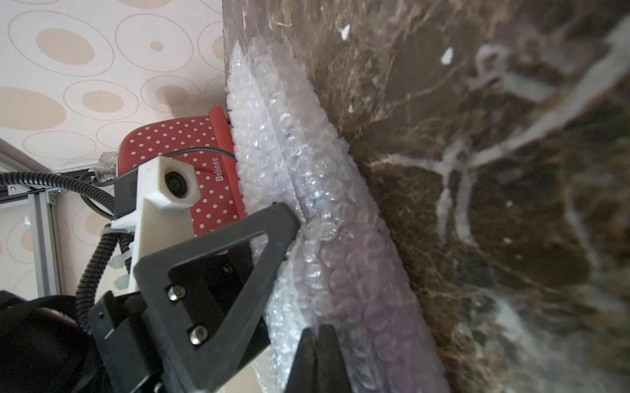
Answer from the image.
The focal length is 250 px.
distance from pixel (30, 257) to the bubble wrap near (349, 244) (cm) = 78.2
farther item, pixel (514, 114) vs pixel (183, 48) = pixel (183, 48)
real distance pixel (284, 79) to pixel (525, 282) (cm) = 12.2
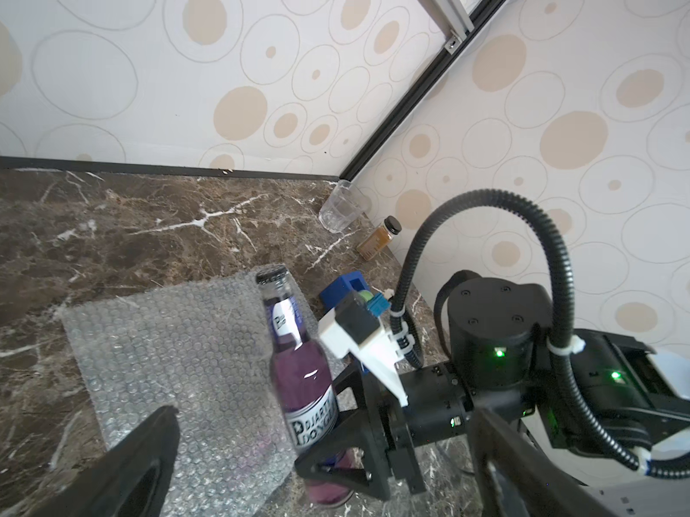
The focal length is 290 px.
distance from the flat bubble wrap sheet near (180, 350) to the purple wine bottle near (301, 371) (cm) = 18.7
farther item, pixel (387, 116) vs the purple wine bottle near (301, 371) = pixel (387, 116)
real distance pixel (442, 481) to pixel (90, 221) (cm) = 62.5
